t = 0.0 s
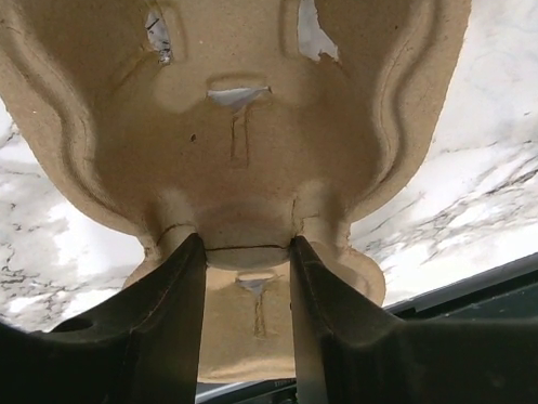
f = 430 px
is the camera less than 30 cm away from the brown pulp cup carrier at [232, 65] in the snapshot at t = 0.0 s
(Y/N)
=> Y.
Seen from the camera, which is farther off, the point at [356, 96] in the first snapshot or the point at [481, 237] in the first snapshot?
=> point at [481, 237] in the first snapshot
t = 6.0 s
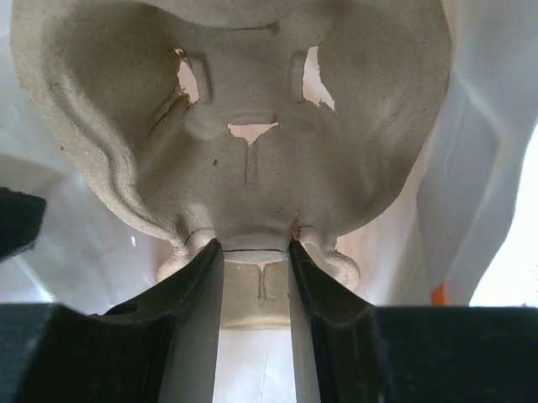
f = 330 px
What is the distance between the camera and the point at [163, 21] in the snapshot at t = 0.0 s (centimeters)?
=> 12.1
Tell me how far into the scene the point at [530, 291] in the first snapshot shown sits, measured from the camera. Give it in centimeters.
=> 26.9
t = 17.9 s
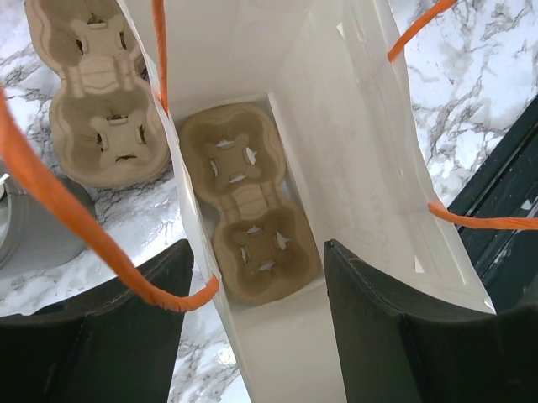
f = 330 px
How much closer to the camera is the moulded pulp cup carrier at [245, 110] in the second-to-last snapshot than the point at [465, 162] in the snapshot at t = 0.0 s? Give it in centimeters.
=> 5.1
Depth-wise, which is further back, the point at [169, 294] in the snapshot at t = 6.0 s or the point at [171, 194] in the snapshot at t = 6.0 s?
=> point at [171, 194] in the snapshot at t = 6.0 s
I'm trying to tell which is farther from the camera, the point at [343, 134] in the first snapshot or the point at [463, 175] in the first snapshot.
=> point at [463, 175] in the first snapshot
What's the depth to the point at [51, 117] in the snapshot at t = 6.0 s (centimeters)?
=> 9.0
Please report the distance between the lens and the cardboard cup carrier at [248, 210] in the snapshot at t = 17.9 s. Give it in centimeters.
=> 35.1
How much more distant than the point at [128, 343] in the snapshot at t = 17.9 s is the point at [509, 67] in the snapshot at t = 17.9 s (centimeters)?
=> 38.8
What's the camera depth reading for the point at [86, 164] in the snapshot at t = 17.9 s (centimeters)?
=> 32.4
